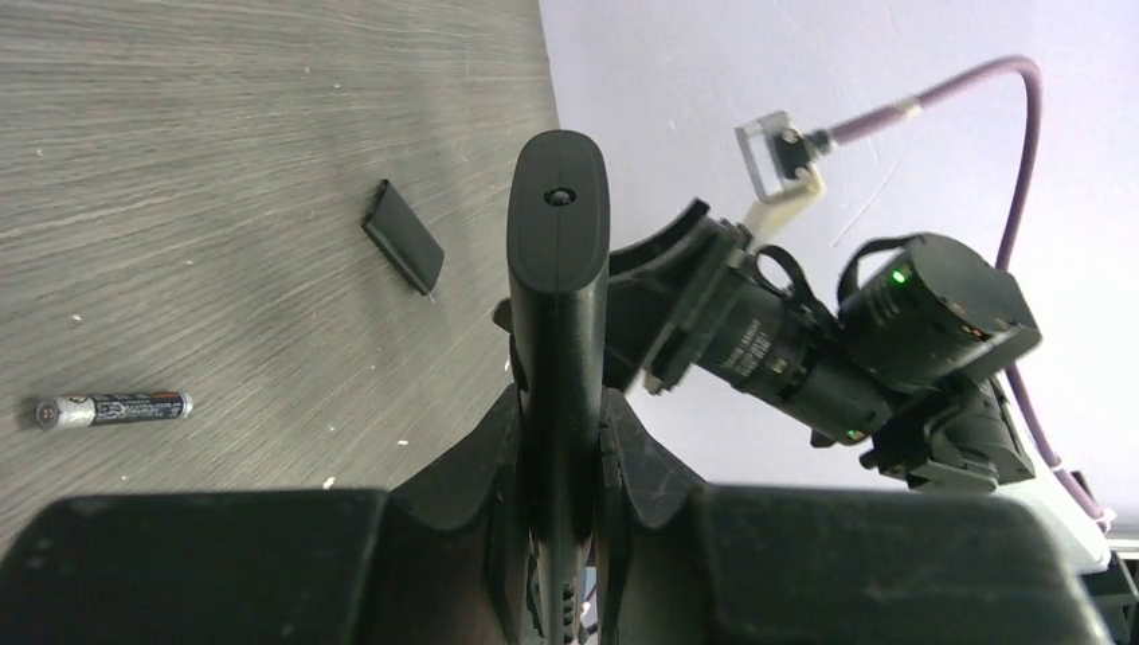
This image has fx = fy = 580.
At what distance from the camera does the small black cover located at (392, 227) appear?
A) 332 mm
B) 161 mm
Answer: A
